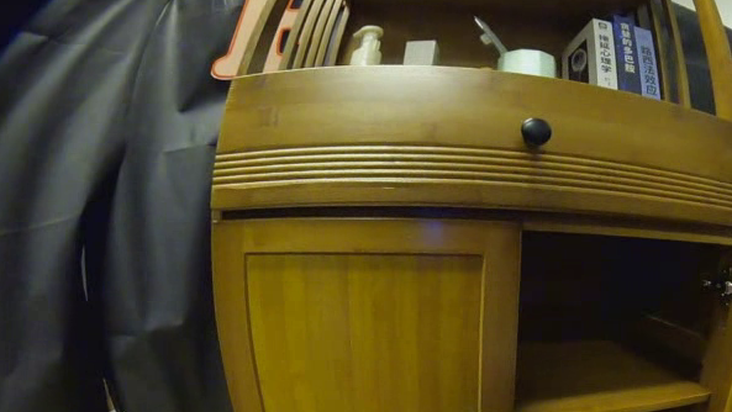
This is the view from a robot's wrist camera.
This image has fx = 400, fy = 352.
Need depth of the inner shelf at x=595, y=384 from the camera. Around 35.8 cm.
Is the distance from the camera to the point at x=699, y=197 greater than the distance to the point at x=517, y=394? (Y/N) N.
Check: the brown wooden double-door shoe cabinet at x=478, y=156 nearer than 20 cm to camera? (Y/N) N.
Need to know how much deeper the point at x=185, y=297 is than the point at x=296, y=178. The gap is 38.5 cm.
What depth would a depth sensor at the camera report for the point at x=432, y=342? Estimated at 30.9 cm.
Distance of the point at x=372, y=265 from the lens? That's 31.9 cm.
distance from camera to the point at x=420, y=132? Close to 32.0 cm.
